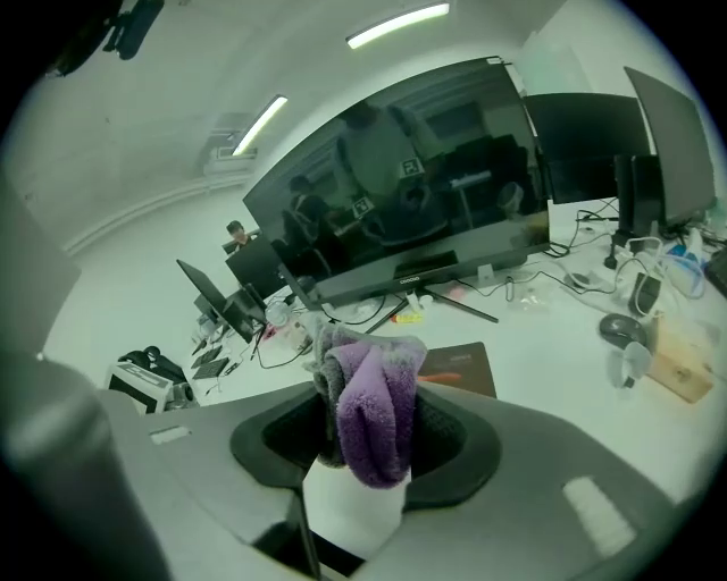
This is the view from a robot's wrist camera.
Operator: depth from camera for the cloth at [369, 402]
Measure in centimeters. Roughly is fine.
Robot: 7 centimeters
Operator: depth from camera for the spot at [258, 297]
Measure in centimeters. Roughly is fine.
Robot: 92 centimeters
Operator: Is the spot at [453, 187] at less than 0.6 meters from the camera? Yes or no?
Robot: yes
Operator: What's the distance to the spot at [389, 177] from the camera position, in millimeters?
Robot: 274 millimeters
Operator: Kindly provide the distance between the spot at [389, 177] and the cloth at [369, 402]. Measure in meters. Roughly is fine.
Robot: 0.33 meters
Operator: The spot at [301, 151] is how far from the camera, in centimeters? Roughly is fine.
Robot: 28 centimeters
